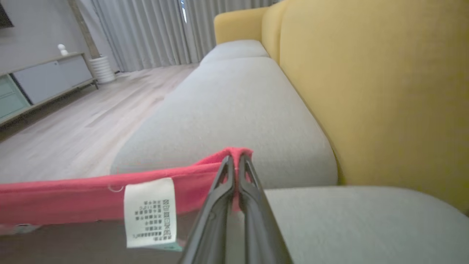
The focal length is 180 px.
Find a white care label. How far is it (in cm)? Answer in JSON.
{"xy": [150, 211], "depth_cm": 9.5}
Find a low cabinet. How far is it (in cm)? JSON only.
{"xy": [43, 81], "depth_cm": 174.0}
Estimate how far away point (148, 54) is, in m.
3.135
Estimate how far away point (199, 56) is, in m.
3.123
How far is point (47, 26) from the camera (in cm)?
204.2
